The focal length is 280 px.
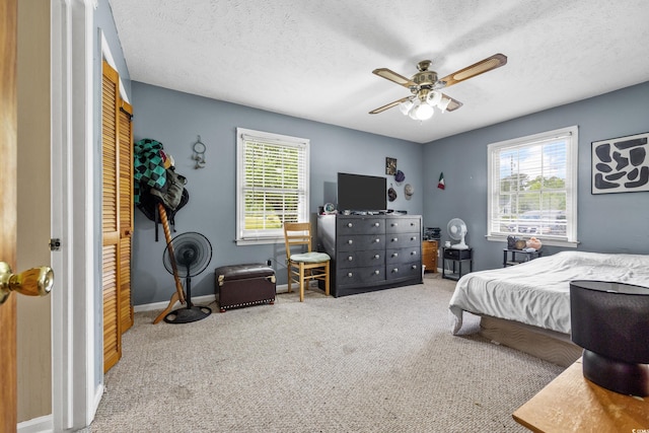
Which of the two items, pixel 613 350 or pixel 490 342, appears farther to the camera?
pixel 490 342

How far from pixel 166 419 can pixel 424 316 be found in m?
2.47

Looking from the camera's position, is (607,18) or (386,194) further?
(386,194)

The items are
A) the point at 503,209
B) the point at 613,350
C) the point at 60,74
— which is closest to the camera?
the point at 613,350

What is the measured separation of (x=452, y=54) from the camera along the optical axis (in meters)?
2.59

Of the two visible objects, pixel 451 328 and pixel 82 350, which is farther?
pixel 451 328

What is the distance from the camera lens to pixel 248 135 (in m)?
3.87

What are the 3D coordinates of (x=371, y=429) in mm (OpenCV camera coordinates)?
(240, 1085, 1430)

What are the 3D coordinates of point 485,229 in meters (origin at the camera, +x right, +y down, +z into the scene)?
(2.67, 0.22, 4.67)

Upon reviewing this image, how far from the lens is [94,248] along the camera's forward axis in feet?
5.19

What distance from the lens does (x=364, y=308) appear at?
3328mm

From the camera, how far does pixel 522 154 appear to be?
4254 millimetres

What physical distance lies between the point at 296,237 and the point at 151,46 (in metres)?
2.65

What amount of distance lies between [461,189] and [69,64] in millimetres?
5237

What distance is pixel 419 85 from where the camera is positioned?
2.61 m

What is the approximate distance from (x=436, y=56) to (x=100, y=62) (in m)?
2.64

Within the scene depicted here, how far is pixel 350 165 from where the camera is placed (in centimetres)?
480

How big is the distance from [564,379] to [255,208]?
356cm

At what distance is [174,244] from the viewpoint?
2.92 m

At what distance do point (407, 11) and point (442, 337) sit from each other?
2.67 metres

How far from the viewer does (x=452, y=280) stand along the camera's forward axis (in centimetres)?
473

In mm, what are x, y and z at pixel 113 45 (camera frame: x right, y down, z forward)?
(-1639, -1328, 2176)

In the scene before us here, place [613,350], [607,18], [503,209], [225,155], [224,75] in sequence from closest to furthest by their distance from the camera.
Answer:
[613,350] < [607,18] < [224,75] < [225,155] < [503,209]
